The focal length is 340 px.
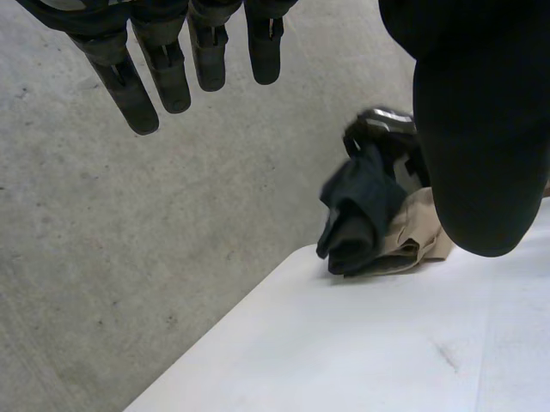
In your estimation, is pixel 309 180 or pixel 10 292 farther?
pixel 309 180

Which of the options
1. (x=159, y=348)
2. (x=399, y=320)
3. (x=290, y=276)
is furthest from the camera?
(x=290, y=276)

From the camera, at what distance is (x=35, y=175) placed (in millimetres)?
569

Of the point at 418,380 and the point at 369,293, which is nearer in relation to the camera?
the point at 418,380

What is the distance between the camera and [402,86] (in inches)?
81.13

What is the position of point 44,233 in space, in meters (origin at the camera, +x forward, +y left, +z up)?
(0.560, 0.388, -0.042)

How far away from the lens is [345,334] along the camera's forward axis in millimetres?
494

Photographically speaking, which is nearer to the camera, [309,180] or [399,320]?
[399,320]

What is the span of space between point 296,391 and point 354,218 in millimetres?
296

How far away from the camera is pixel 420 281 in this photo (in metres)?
0.533

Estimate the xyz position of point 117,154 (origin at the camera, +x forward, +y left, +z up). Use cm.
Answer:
(68.0, 32.1, 11.0)

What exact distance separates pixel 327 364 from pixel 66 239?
18.88 inches

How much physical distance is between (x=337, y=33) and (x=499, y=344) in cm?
153.8

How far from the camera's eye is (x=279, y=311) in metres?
0.664

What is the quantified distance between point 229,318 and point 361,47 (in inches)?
60.92

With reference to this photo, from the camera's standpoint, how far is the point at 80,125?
2.101ft

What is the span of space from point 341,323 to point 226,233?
1.321 feet

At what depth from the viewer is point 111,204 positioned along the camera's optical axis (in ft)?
2.134

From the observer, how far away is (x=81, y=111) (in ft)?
2.125

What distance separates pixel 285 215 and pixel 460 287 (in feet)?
1.937

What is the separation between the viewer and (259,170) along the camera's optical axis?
0.973m

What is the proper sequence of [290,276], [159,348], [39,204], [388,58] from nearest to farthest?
1. [39,204]
2. [159,348]
3. [290,276]
4. [388,58]

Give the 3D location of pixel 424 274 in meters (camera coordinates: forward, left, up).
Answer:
(0.550, -0.243, -0.107)
